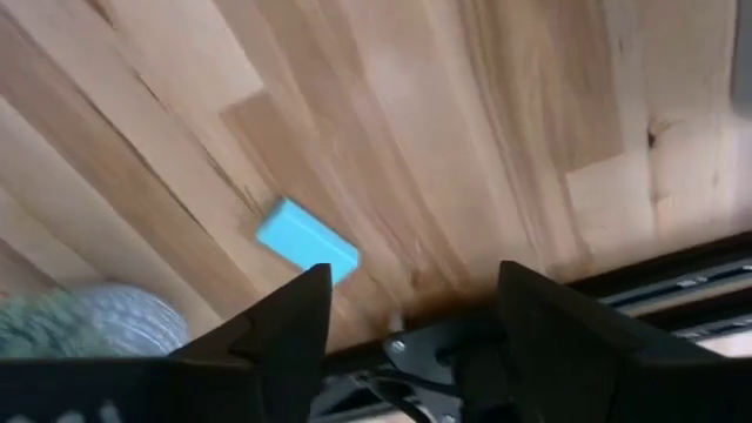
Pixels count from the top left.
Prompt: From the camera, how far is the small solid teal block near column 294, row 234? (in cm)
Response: Approx. 23.5 centimetres

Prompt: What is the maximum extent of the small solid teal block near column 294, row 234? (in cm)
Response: Approx. 6.3 centimetres

